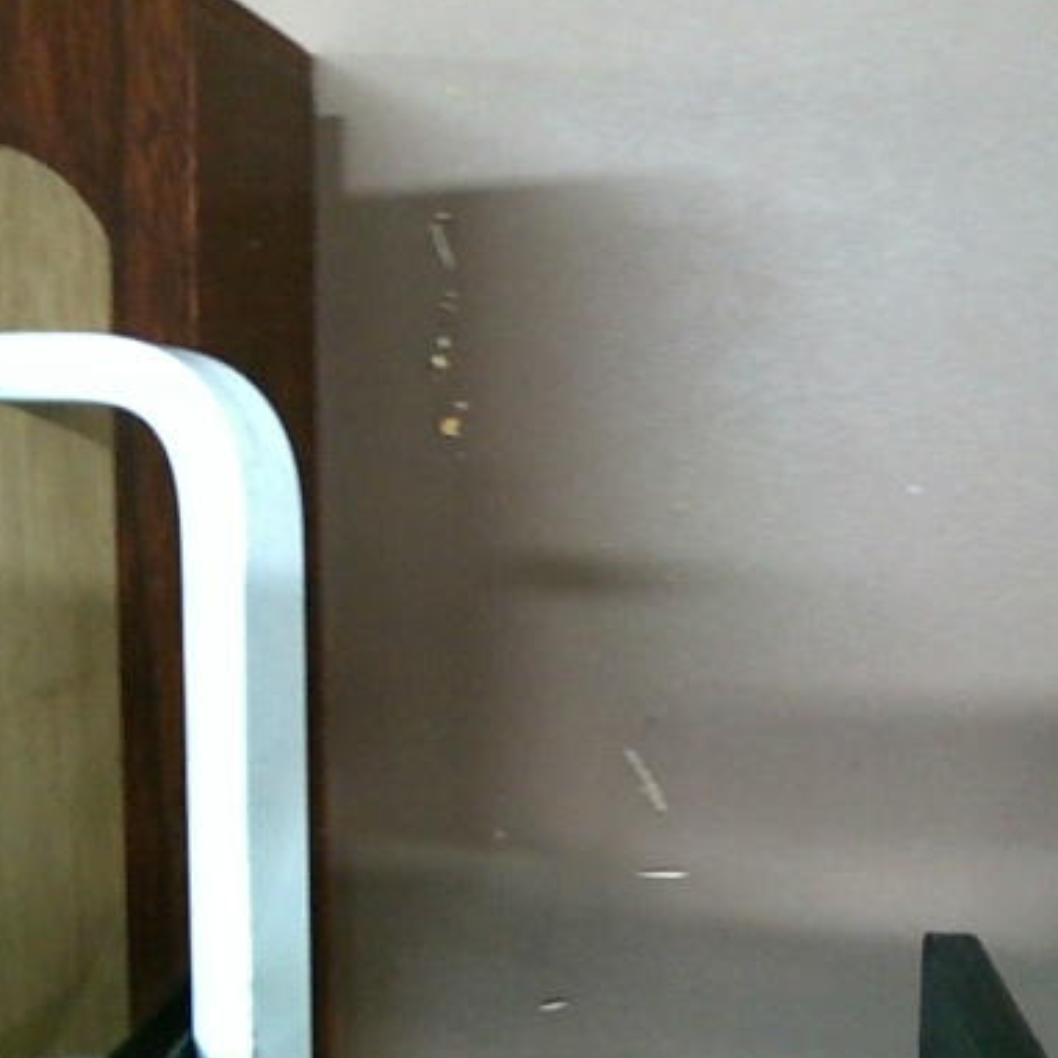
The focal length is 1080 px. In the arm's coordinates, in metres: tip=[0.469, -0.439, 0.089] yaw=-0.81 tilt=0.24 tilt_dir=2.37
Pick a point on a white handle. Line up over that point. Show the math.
White handle: at (247, 710)
Spot straight below the gripper: (729, 769)
Offset right in the picture ≈ -0.023 m
Offset up in the picture ≈ 0.051 m
Picture right, in the arm's axes = (cos(yaw), sin(yaw)) = (cos(-0.81), sin(-0.81)) = (0.689, -0.724)
Picture up, in the arm's axes = (-sin(yaw), cos(yaw)) = (0.724, 0.689)
Move = offset right * picture right + offset up * picture up = -0.023 * (0.689, -0.724) + 0.051 * (0.724, 0.689) = (0.021, 0.052) m
New position = tip + move = (0.469, -0.439) + (0.021, 0.052) = (0.490, -0.387) m
Distance to move = sqrt(0.021^2 + 0.052^2) = 0.056 m
Lined up already (within 0.02 m)? 0.056 >= 0.02, so no
